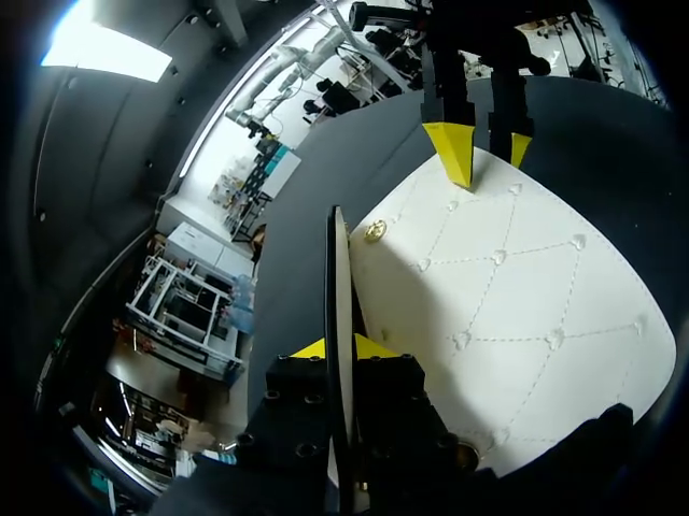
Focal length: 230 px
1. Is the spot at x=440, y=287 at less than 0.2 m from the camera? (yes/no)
Yes
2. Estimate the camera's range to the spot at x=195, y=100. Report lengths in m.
3.38 m
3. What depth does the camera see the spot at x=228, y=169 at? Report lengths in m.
4.70 m
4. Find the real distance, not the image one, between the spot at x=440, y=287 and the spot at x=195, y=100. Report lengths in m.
5.86 m
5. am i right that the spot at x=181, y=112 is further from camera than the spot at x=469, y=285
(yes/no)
Yes
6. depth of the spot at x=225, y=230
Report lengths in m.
5.04 m
